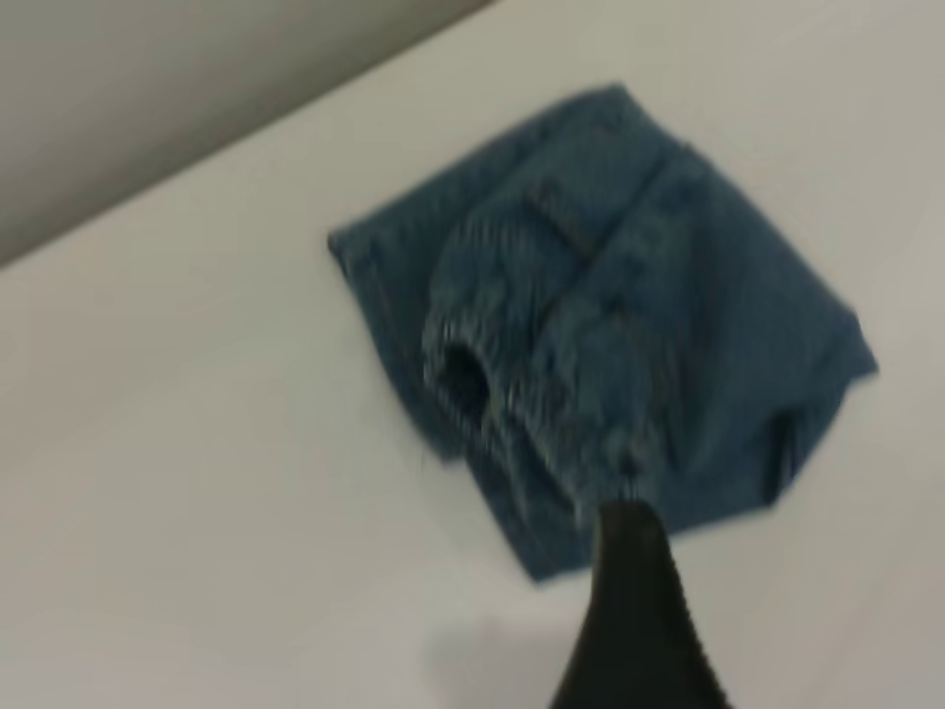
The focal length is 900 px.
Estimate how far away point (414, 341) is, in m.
0.604
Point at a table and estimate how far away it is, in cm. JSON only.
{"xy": [177, 488], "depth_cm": 59.1}
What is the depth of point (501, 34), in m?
0.689
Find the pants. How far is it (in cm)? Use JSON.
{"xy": [606, 310], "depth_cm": 59.0}
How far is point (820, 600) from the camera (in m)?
0.572
